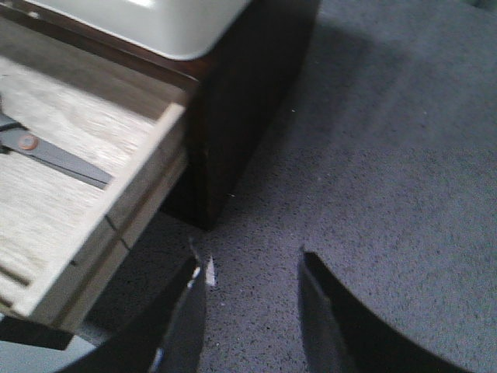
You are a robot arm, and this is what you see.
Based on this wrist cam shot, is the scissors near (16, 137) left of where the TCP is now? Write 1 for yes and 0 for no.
1
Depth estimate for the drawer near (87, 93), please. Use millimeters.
Around 290 millimetres.
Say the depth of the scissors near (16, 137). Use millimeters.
Around 270 millimetres.
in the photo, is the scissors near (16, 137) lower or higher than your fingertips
Higher.
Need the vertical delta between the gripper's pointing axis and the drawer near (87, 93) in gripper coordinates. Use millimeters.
Up by 29 millimetres.
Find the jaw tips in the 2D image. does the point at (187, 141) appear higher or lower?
Higher.
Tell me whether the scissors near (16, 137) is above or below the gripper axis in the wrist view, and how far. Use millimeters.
Up by 3 millimetres.
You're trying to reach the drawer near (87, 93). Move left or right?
Left.
